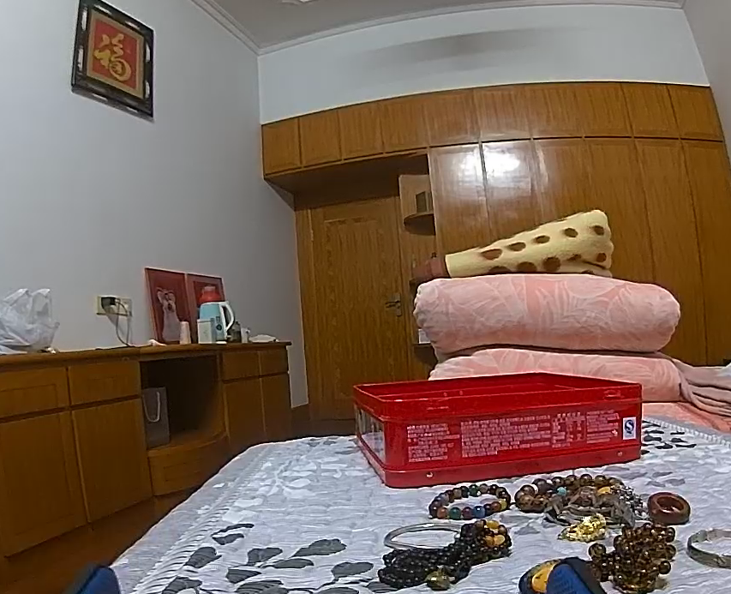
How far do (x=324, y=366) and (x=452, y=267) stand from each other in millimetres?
3185

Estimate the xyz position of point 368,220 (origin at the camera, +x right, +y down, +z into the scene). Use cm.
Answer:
(3.2, -63.7, 435.6)

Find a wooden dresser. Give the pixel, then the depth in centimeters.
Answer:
(95, 429), 163.0 centimeters

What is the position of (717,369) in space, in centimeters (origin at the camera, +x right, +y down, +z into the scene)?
(100.2, 14.8, 124.7)

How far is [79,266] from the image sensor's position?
7.227ft

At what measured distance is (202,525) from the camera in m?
0.310

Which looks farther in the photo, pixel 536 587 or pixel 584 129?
pixel 584 129

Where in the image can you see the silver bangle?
(729, 547)

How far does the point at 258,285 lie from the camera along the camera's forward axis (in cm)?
387.7

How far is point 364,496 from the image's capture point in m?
0.374

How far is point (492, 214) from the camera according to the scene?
364.3cm

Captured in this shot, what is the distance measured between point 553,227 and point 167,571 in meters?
1.253

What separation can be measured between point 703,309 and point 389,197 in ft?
8.426

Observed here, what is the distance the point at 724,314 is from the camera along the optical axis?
3116 millimetres

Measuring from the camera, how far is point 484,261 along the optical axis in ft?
4.237

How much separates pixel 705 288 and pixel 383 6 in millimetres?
3190

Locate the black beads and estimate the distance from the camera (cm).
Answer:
(446,558), 22.5 cm

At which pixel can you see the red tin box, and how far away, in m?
(498, 427), 0.403 m

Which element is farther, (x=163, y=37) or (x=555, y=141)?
(x=555, y=141)

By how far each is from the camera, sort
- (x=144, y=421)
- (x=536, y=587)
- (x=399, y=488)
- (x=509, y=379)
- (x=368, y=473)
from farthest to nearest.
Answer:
(x=144, y=421) → (x=509, y=379) → (x=368, y=473) → (x=399, y=488) → (x=536, y=587)

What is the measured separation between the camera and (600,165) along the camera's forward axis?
3454 millimetres
